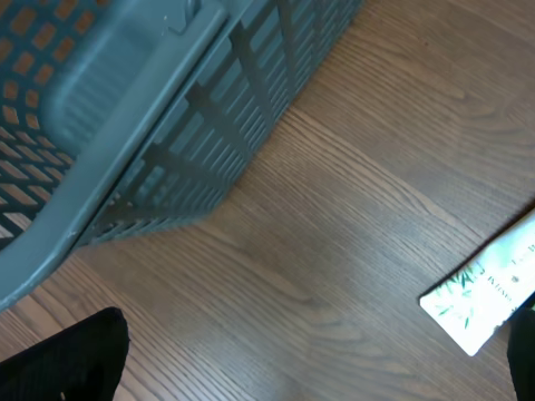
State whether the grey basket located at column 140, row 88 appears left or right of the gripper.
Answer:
left
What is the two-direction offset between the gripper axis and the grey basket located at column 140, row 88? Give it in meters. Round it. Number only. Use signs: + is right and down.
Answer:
-0.06, -0.05
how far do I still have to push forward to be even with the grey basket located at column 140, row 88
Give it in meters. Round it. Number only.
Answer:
0.07
